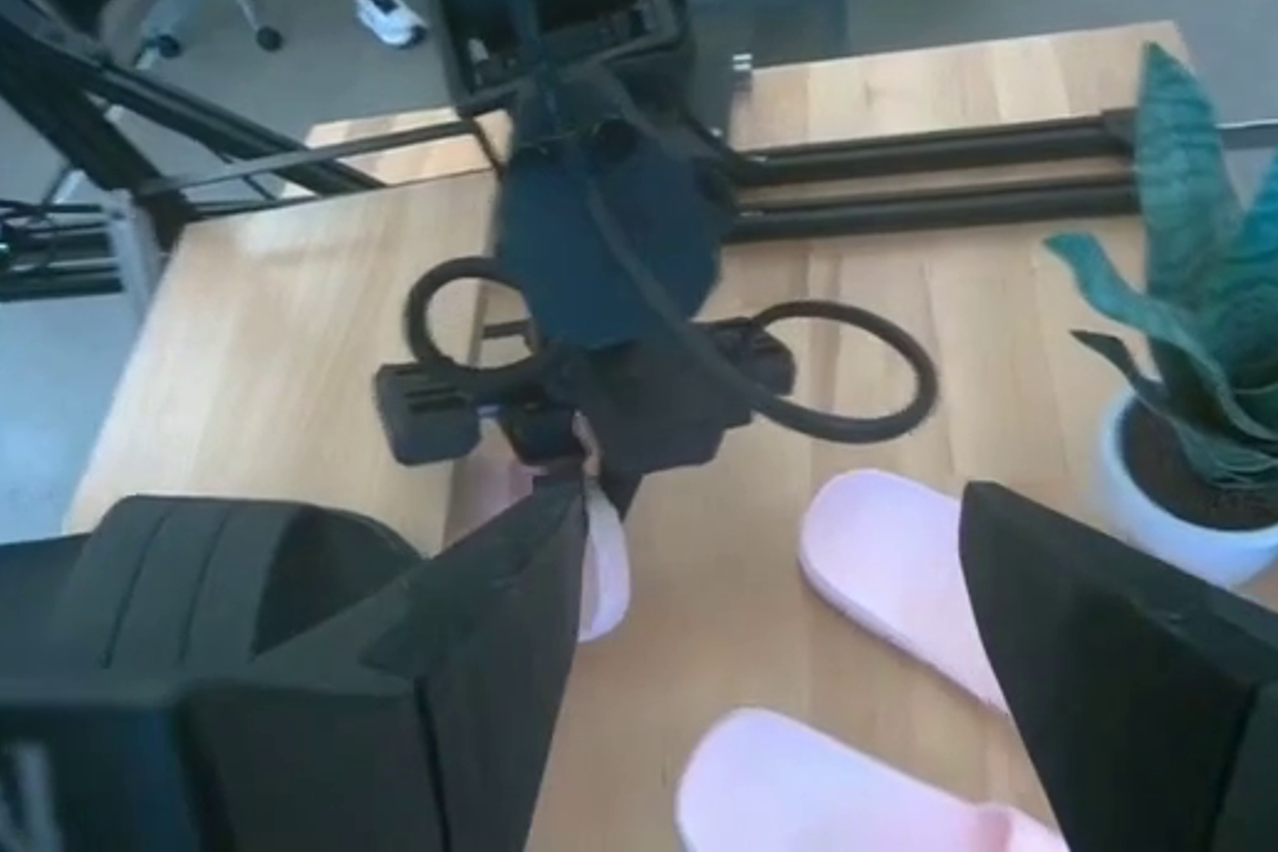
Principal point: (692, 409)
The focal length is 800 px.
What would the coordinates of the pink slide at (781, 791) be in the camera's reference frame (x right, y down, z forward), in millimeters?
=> (43, 179, 367)
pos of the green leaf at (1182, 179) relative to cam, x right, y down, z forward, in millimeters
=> (196, -88, 314)
